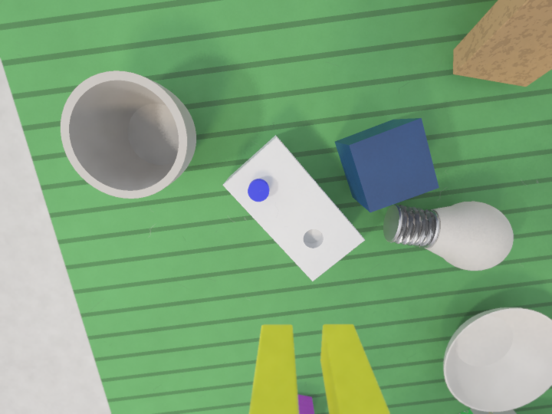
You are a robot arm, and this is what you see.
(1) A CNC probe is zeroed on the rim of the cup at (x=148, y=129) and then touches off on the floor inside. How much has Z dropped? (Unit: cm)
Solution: 5
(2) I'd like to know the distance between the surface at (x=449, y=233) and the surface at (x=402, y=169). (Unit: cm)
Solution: 5
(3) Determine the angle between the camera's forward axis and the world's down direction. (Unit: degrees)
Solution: 14
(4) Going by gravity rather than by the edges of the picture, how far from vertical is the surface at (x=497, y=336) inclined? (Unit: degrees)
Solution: 90
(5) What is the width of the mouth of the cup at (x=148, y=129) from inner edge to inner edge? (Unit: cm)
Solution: 5
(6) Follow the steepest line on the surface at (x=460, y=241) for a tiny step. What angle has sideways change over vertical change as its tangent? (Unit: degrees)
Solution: 72
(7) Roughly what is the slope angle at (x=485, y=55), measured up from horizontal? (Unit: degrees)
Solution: 63
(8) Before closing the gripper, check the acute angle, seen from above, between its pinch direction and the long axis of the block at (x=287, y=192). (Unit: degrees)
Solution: 49
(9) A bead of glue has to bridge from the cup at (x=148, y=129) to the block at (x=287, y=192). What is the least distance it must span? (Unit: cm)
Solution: 2
